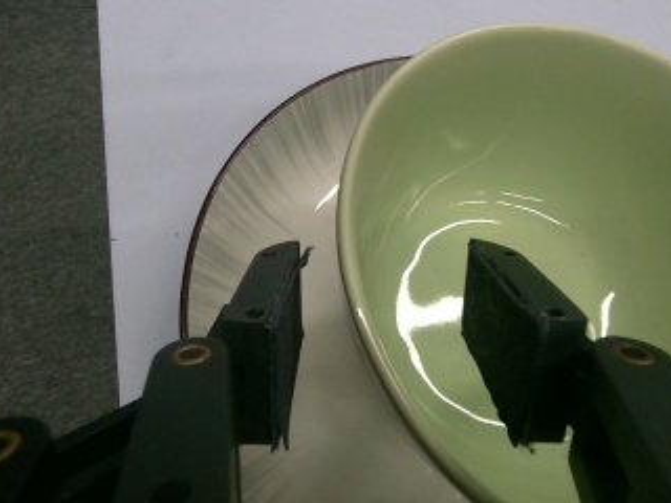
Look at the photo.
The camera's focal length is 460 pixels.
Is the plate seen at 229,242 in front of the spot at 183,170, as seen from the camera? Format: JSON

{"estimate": true}

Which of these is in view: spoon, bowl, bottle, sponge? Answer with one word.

Bowl

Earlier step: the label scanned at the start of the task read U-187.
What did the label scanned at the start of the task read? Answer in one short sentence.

The label read U-187.

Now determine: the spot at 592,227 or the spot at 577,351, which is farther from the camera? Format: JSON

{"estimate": "spot at 592,227"}

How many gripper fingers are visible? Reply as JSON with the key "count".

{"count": 2}

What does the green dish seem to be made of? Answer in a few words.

Glazed ceramic

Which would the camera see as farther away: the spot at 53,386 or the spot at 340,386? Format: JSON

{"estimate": "spot at 53,386"}

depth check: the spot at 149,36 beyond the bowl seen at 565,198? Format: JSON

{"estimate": true}

